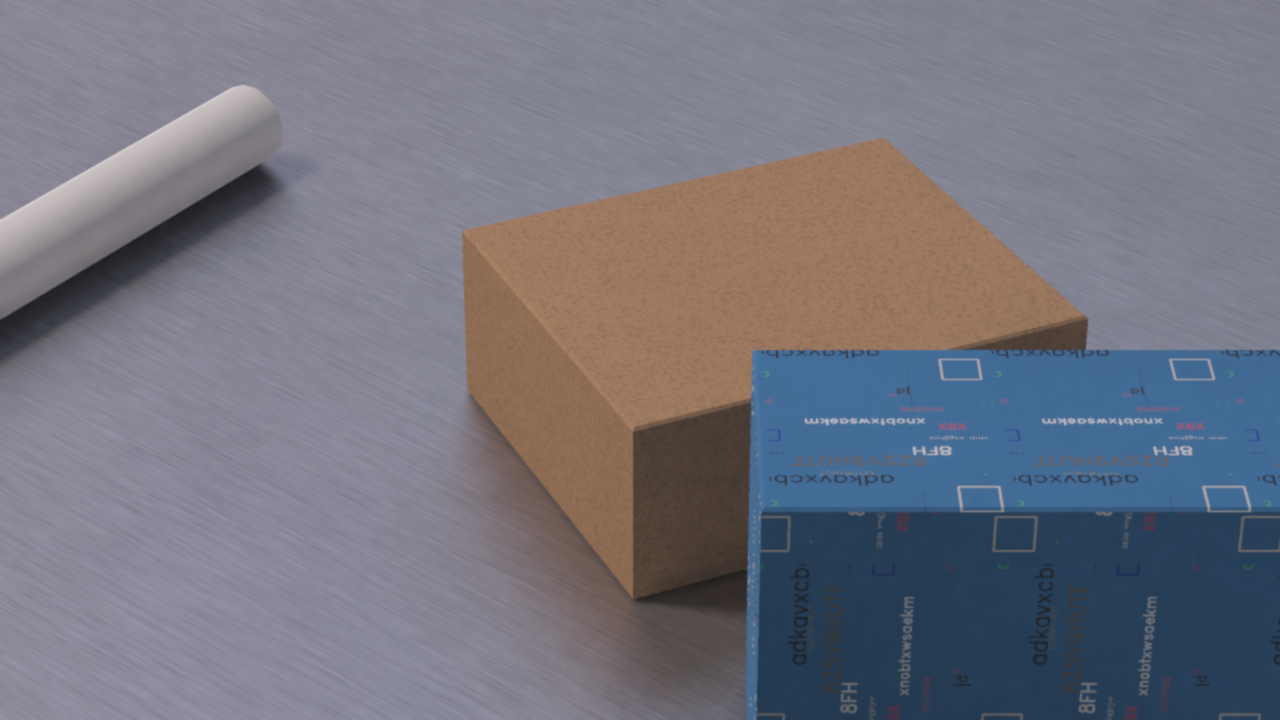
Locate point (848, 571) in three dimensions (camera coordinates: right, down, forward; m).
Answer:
(0.045, 0.046, 0.729)

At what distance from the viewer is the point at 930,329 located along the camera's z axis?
0.871m

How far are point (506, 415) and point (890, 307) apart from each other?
0.113 metres

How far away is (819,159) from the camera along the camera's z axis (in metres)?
0.952

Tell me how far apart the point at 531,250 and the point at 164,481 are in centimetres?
11.7

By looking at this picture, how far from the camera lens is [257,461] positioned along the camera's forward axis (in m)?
0.913

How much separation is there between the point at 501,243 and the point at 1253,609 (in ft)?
0.857

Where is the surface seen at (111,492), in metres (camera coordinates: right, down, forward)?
(-0.142, 0.036, 0.900)

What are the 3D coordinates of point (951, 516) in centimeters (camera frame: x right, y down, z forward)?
(6.7, 3.4, 72.1)

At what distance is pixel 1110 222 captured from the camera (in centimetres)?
102.9

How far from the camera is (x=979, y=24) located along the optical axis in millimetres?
1148

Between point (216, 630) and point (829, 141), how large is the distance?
1.035 ft

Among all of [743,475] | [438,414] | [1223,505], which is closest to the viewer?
[1223,505]

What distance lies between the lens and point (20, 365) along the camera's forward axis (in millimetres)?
956

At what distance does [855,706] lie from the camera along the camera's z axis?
0.748m

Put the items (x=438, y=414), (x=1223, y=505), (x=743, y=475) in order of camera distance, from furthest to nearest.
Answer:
(x=438, y=414), (x=743, y=475), (x=1223, y=505)

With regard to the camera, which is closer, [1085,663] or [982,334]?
[1085,663]

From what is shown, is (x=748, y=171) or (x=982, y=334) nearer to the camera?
(x=982, y=334)

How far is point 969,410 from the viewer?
75.4cm

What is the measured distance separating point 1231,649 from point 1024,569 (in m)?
0.052

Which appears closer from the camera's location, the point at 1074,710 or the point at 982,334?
the point at 1074,710

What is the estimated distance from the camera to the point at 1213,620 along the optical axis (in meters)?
0.736

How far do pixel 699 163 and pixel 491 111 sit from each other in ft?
0.251
